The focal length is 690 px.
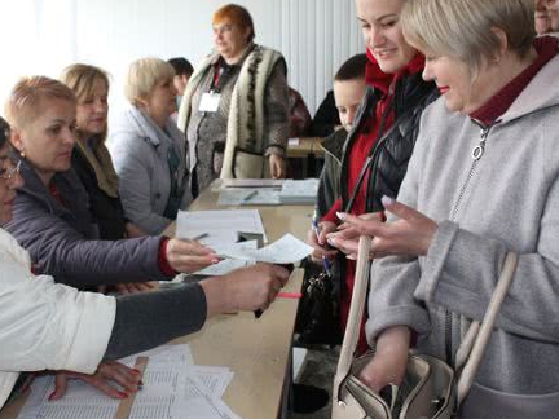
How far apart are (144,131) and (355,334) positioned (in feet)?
7.54

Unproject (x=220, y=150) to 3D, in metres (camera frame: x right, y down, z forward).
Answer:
(-0.38, -0.38, 4.48)

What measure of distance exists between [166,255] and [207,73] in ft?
9.16

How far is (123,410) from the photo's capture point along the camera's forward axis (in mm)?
1425

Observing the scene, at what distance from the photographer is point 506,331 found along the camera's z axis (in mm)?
1257

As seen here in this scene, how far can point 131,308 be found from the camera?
58.6 inches

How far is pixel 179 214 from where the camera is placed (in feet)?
9.54

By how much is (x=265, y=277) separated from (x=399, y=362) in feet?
1.73

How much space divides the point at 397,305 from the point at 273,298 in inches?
17.6

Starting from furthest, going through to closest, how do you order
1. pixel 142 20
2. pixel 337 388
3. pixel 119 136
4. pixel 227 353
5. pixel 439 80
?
1. pixel 142 20
2. pixel 119 136
3. pixel 227 353
4. pixel 439 80
5. pixel 337 388

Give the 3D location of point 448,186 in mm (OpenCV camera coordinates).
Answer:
(331, -44, 1403)

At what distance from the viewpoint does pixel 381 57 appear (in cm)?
183

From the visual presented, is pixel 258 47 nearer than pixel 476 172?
No

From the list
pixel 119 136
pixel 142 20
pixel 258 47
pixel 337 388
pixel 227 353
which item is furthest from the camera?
pixel 142 20

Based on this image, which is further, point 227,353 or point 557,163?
point 227,353

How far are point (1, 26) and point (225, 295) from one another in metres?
2.36

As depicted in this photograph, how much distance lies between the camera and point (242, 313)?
199 cm

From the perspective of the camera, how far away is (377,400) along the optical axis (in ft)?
3.69

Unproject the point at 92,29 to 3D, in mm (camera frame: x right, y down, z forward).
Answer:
(-1796, -1735, 6586)

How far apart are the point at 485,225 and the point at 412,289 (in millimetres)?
228

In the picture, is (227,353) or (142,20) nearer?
(227,353)

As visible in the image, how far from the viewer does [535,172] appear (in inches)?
48.4

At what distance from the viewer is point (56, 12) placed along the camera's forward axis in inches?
157
